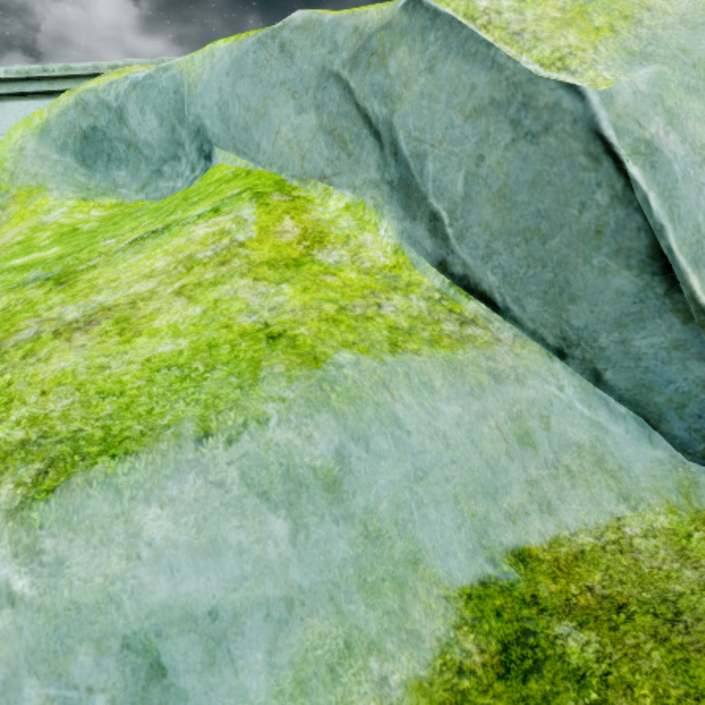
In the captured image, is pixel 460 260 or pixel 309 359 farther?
pixel 460 260

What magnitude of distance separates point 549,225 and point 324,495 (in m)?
1.01

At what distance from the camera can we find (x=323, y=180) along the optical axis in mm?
2417

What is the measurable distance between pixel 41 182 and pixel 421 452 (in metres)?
3.97

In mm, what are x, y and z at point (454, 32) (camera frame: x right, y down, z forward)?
(331, -1037, 1668)

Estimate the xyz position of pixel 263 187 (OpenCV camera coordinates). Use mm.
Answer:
(-433, -800, 2489)

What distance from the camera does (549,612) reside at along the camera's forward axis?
1.18 meters

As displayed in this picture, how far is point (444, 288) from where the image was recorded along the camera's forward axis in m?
1.82

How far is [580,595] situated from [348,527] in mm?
609

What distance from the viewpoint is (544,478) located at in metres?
1.45

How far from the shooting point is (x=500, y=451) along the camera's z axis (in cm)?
141

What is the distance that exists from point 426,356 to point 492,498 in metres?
0.43

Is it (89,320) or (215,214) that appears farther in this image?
(215,214)

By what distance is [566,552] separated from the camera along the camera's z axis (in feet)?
4.41

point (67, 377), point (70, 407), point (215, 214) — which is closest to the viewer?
point (70, 407)

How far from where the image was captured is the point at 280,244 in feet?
6.48

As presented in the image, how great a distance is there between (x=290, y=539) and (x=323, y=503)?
10 cm

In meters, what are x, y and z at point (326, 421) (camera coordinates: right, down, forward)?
(-0.06, 0.17, 1.20)

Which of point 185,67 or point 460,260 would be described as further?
point 185,67

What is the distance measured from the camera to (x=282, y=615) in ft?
3.40

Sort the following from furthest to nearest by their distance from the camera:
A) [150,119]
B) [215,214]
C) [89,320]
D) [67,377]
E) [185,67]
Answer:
[150,119]
[185,67]
[215,214]
[89,320]
[67,377]

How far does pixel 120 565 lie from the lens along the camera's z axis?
97cm

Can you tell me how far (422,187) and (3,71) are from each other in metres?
6.81
